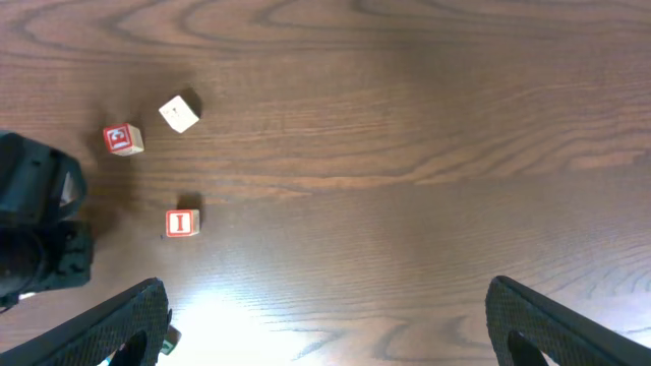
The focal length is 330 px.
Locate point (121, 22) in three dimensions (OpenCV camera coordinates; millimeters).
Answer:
(-265, -210, 432)

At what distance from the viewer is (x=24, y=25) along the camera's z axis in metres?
0.423

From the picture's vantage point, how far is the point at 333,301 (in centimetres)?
42.7

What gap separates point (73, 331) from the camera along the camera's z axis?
0.066m

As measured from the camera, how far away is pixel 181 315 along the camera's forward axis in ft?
1.355

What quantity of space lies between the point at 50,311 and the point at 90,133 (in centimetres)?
22.5

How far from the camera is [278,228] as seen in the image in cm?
42.9

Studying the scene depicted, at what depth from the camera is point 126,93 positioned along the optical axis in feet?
1.400

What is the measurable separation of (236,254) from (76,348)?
36.8cm

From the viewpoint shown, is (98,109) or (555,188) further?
(555,188)

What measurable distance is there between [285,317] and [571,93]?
0.507 m

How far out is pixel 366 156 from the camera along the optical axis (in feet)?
1.454

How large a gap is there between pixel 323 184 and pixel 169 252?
21.5 centimetres

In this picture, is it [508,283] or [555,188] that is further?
[555,188]

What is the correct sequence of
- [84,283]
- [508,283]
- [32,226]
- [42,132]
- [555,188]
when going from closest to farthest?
[508,283], [32,226], [84,283], [42,132], [555,188]

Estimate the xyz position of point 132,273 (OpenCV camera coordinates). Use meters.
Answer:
(-0.238, 0.116, 0.412)

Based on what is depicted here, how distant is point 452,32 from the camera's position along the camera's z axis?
0.464 meters

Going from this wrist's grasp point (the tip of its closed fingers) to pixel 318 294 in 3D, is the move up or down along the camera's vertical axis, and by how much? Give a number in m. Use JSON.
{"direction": "down", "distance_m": 0.111}

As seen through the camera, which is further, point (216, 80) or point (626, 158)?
point (626, 158)

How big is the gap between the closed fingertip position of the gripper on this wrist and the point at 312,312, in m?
0.356

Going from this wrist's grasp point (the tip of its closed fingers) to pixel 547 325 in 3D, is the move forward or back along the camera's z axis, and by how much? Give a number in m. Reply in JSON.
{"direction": "back", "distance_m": 0.027}

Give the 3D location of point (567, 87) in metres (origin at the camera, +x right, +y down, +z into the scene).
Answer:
(0.352, -0.135, 0.470)

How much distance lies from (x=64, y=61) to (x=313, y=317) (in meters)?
0.463

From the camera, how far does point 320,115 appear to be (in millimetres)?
443

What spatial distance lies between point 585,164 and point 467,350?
1.013 feet

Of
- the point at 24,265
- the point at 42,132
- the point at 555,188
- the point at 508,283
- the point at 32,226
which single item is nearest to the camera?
the point at 508,283

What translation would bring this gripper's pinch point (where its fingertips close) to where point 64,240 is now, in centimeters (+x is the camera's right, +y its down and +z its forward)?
(-25.1, 2.3, 22.4)
